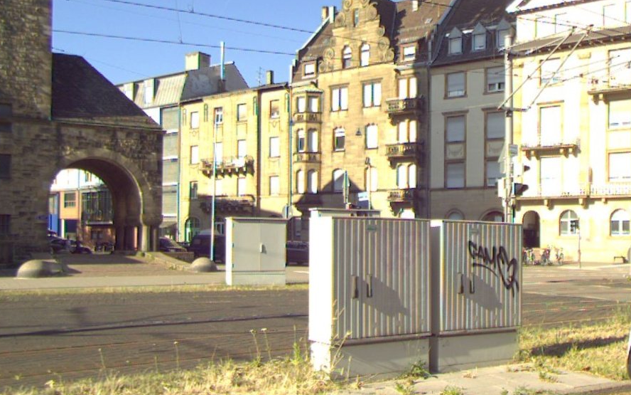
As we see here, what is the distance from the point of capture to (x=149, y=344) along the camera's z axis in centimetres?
832

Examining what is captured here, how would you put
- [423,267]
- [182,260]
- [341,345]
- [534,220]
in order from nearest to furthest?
1. [341,345]
2. [423,267]
3. [182,260]
4. [534,220]

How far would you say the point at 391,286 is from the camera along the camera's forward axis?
6.40 meters

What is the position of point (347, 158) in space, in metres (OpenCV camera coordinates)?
(2.88, -3.35, 62.38)

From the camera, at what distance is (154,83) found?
79880 millimetres

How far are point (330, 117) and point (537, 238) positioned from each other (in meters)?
22.0

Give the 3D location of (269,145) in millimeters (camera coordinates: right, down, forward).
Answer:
(-4372, -4769, 68259)

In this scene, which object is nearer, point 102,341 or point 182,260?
point 102,341

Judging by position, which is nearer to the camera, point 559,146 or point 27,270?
point 27,270

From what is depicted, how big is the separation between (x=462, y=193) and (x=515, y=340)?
48.8m

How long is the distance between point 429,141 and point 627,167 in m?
15.8

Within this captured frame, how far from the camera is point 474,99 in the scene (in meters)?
55.0

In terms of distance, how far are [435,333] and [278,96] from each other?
61813 millimetres

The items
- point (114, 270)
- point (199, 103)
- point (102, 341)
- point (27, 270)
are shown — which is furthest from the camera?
point (199, 103)

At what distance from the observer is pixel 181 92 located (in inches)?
3029

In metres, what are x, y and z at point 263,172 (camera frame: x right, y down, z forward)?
(-4.91, -2.27, 68.34)

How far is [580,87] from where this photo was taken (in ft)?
163

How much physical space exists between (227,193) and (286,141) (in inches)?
338

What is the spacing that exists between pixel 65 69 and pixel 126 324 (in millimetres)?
29934

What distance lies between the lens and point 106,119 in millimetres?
35807

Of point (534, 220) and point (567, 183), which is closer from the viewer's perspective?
point (567, 183)

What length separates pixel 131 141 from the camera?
36319mm

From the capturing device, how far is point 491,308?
7.07m
